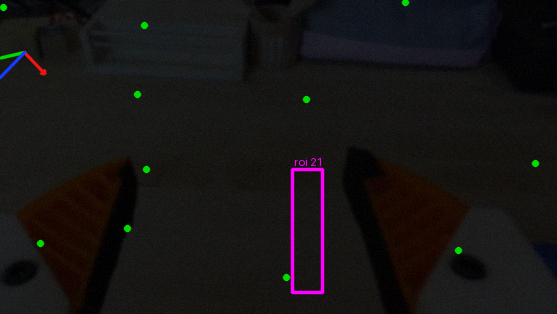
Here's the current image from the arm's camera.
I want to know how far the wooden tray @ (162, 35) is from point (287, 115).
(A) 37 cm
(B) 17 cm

B

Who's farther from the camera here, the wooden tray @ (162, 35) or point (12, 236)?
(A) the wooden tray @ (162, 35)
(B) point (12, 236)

A

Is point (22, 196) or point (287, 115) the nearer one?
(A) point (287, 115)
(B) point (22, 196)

B

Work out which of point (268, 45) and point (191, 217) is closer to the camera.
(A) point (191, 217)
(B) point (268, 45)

A

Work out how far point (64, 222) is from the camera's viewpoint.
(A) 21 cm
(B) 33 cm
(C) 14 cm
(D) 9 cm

C

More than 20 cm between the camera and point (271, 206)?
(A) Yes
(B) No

A

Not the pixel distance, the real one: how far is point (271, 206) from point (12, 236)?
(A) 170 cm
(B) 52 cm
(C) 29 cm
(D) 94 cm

C

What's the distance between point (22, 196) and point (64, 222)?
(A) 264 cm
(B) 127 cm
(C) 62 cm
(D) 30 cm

D

